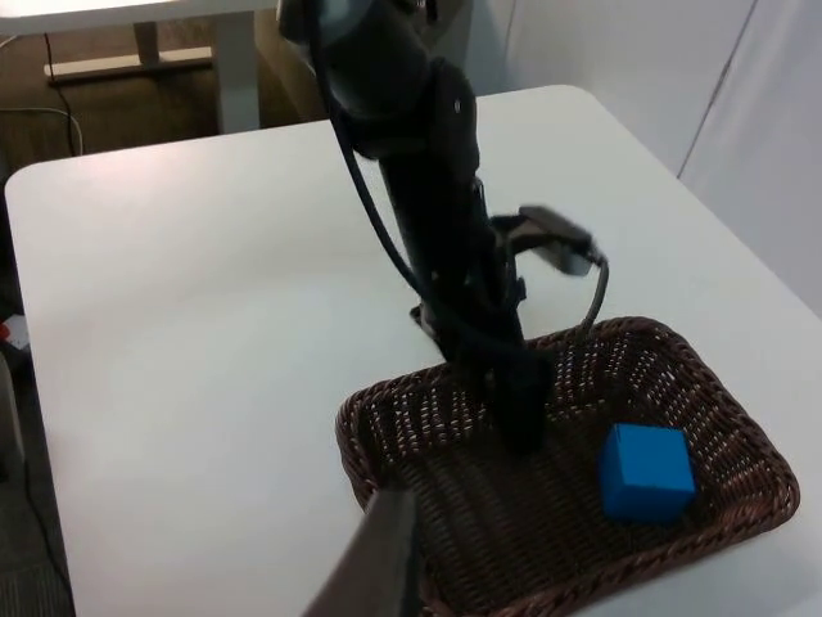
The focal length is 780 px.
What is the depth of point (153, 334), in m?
0.66
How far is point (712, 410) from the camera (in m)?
0.60
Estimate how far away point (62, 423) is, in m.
0.59
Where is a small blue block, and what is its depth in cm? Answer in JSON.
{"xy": [646, 478], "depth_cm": 54.3}
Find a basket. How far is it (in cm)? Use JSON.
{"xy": [518, 539], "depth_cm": 56.4}
